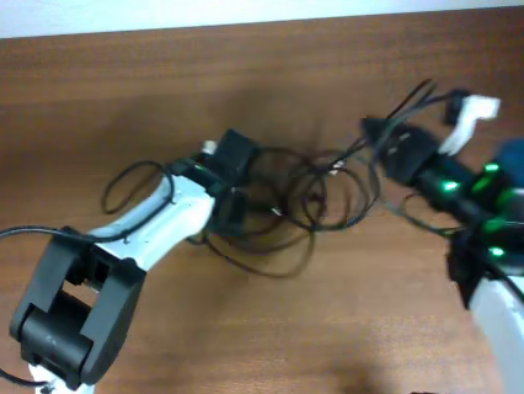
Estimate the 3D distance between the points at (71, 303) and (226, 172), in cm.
28.9
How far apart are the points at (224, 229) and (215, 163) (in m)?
0.144
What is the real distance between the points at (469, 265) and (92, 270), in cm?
38.5
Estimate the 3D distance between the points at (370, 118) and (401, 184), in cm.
10.7
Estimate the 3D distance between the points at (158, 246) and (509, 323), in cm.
33.5
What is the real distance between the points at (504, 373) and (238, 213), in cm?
42.8
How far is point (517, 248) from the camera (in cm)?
58.7
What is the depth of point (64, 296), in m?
0.528
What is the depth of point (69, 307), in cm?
51.7
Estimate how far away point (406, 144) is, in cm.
67.0
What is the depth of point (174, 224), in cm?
57.6
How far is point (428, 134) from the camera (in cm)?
64.8
